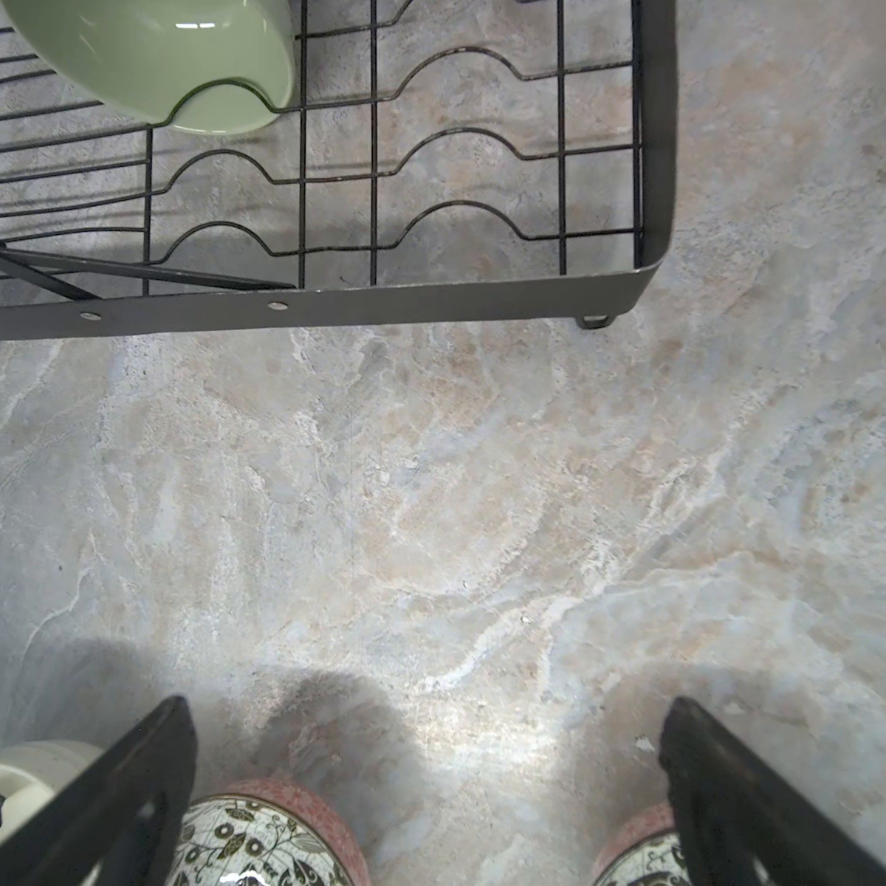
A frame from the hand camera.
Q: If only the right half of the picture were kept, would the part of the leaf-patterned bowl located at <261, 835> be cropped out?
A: yes
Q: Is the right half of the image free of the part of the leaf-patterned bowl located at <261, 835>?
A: yes
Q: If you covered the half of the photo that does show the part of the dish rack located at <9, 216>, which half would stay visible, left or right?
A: right
